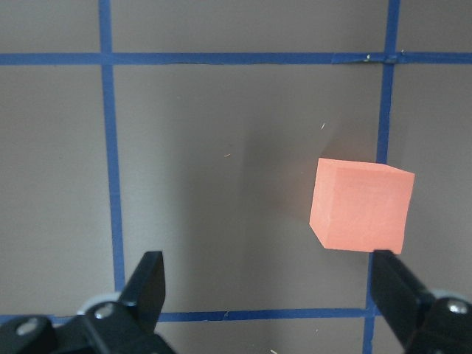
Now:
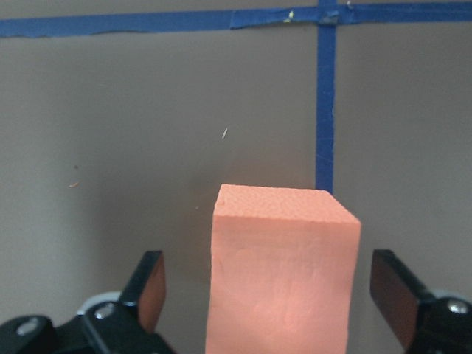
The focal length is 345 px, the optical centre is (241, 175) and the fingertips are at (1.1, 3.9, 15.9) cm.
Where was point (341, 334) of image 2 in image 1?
[401, 237]
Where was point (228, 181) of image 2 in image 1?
[323, 156]
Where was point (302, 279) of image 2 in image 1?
[381, 204]
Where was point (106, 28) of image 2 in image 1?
[258, 61]
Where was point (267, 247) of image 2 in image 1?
[363, 186]
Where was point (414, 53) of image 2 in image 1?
[440, 82]
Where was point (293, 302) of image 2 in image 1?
[375, 217]
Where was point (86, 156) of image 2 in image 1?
[236, 138]
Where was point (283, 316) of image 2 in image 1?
[369, 225]
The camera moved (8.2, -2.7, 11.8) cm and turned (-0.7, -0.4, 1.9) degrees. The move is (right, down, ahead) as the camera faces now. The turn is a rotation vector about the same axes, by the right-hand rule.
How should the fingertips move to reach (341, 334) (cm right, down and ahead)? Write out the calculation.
Same point in image 1: (401, 237)
Lens distortion: small
Corrected for the turn = (401, 237) rotated by (0.7, 0.4, -1.9) degrees = (406, 227)
Shift in y = 227 - 334 = -107 px
Pixels from centre = 227 - 175 = 52 px
Depth = (focal length * move down - pixels from centre * move ahead) / shift = (345 * (-2.7) - 52 * 11.8) / (-107) = (-931.5 - 613.6) / (-107) = -1545.1 / (-107) = 14.4 cm
Right of the camera = (x - centre x) * depth / focal length = (341 - 241) * 14.4 / 345 = 4.2 cm
Down from the camera = (y - centre y) * depth / focal length = (334 - 175) * 14.4 / 345 = 6.6 cm
Offset = (right, down, depth) - fingertips = (4.2, 6.6, 14.4) - (1.1, 3.9, 15.9) = (3.1, 2.7, -1.5) cm
Would closing now pinch that exact spot? no
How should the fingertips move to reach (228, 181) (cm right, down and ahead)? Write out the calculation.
Same point in image 1: (323, 156)
Lens distortion: small
Corrected for the turn = (323, 156) rotated by (0.7, 0.4, -1.9) degrees = (325, 149)
Shift in x = 325 - 228 = 97 px
Pixels from centre = 325 - 241 = 84 px
Depth = (focal length * move right - pixels from centre * move ahead) / shift = (345 * 8.2 - 84 * 11.8) / 97 = (2829 - 991.2) / 97 = 1837.8 / 97 = 18.9 cm
Right of the camera = (x - centre x) * depth / focal length = (228 - 241) * 18.9 / 345 = -0.7 cm
Down from the camera = (y - centre y) * depth / focal length = (181 - 175) * 18.9 / 345 = 0.3 cm
Offset = (right, down, depth) - fingertips = (-0.7, 0.3, 18.9) - (1.1, 3.9, 15.9) = (-1.8, -3.6, 3.0) cm
Would closing now pinch that exact spot? no
